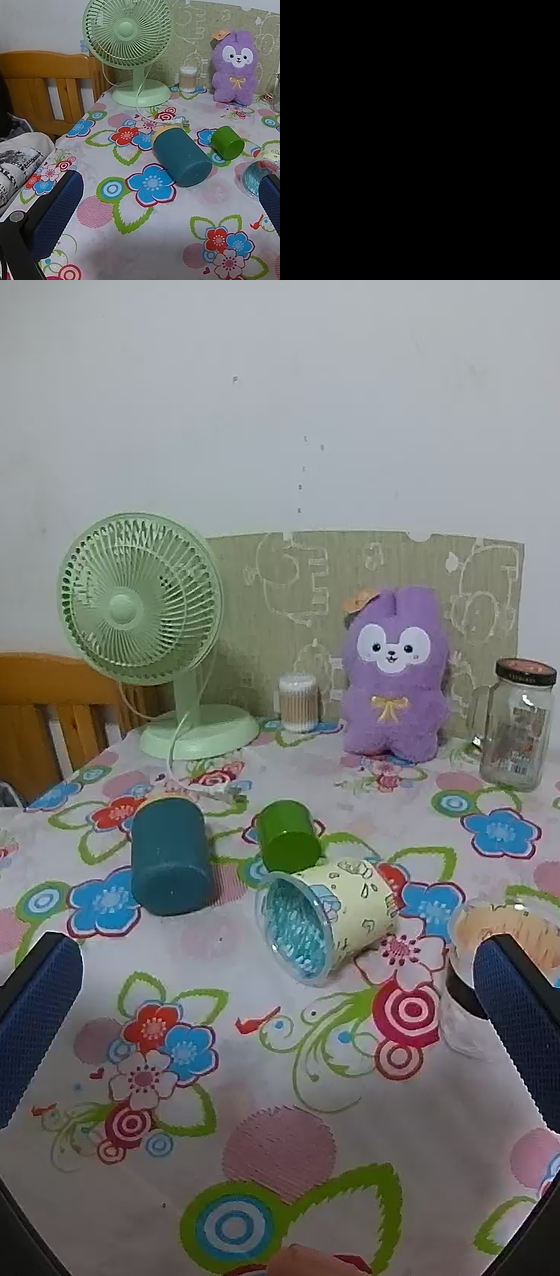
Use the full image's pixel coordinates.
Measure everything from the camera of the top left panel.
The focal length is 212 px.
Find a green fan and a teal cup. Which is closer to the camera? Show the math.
Green fan: at (130, 37), depth ≈ 43.9 cm
Teal cup: at (181, 155), depth ≈ 32.2 cm
Depths: 32.2 < 43.9
Closer to the camera: teal cup
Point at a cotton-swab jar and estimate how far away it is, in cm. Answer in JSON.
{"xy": [188, 78], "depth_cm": 64.4}
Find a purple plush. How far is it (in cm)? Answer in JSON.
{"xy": [232, 71], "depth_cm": 56.8}
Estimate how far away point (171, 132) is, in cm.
36.5
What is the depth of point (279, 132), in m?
0.475
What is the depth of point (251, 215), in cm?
27.2
